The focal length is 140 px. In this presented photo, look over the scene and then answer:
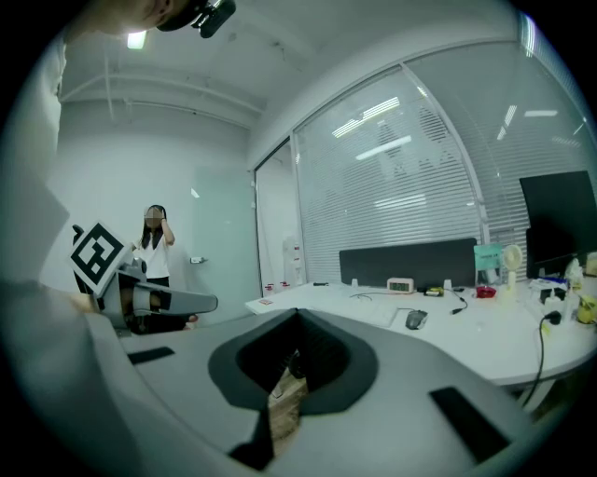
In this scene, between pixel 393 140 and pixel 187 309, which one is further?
pixel 393 140

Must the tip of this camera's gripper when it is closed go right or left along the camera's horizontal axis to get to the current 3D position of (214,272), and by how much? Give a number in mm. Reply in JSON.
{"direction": "left", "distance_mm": 1097}

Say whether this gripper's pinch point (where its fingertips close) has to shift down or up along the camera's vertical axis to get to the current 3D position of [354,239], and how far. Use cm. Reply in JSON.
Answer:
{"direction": "up", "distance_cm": 4.3}

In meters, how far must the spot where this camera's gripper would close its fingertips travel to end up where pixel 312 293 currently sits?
0.82

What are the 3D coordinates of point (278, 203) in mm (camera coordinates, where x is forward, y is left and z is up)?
(2514, 400, 641)

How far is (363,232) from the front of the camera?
0.90m

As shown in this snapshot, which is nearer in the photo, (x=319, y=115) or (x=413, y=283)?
(x=413, y=283)

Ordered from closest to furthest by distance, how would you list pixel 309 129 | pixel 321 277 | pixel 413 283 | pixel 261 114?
pixel 413 283
pixel 321 277
pixel 309 129
pixel 261 114

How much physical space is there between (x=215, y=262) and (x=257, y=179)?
1373 mm

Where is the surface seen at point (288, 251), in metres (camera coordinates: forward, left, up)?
(2.470, 0.204, -0.225)

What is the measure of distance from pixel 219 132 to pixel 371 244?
9.190 feet

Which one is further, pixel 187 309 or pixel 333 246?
pixel 333 246

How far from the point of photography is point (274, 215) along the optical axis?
2442 millimetres

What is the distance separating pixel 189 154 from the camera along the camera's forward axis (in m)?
1.57

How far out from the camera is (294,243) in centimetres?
244.6

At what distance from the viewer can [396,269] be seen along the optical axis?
26.92 inches

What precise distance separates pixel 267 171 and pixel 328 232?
187.8 centimetres

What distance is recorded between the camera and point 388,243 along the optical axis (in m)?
0.78

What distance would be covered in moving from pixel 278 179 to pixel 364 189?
1985mm

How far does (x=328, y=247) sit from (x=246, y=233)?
125.9cm

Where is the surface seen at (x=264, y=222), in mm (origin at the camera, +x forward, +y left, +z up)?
(2306, 601, 273)

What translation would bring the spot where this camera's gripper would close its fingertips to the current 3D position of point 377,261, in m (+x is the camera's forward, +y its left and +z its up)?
(0.660, -0.464, -0.083)

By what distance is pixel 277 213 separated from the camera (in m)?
2.48

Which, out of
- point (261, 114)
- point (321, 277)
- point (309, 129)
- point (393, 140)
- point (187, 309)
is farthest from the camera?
point (261, 114)

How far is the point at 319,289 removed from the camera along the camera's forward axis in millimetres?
930

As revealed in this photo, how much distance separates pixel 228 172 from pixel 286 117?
1.14 m

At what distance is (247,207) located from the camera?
6.330ft
